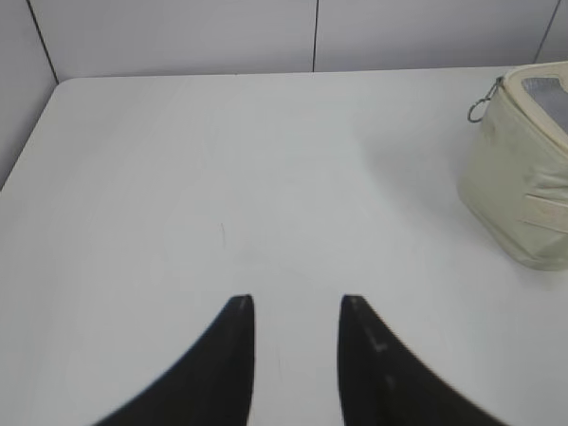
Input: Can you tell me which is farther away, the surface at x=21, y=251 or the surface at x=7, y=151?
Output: the surface at x=7, y=151
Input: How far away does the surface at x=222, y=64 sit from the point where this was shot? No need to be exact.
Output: ~70 centimeters
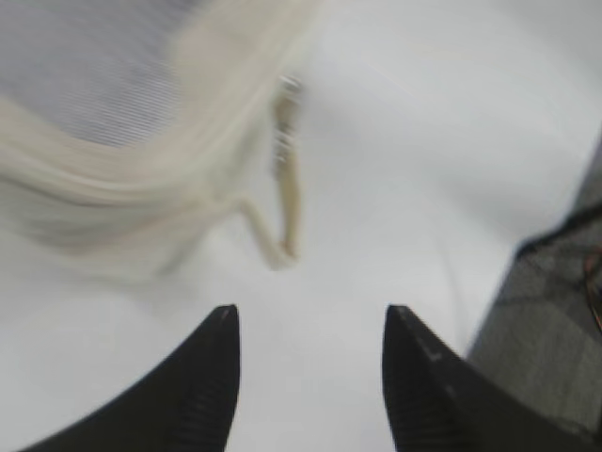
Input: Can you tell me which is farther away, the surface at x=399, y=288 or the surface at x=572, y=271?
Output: the surface at x=572, y=271
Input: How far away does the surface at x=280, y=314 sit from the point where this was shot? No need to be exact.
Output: ~27 centimeters
